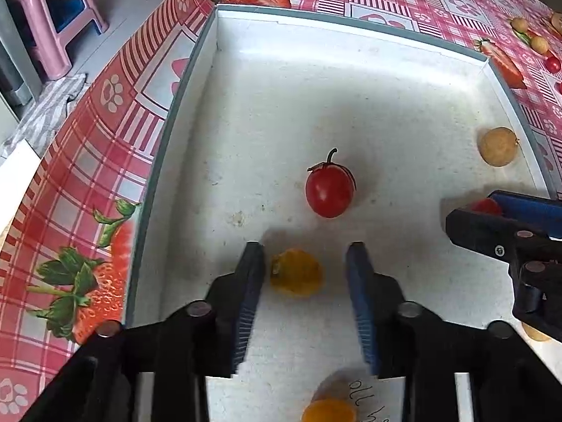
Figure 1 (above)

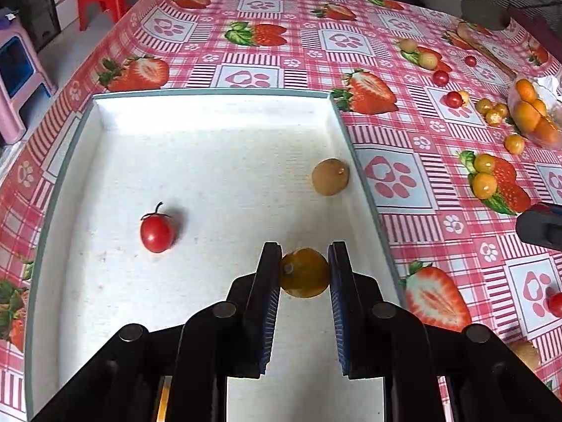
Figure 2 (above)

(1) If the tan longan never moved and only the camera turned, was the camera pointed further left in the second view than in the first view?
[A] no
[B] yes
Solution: A
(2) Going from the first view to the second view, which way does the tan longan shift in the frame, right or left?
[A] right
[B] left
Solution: B
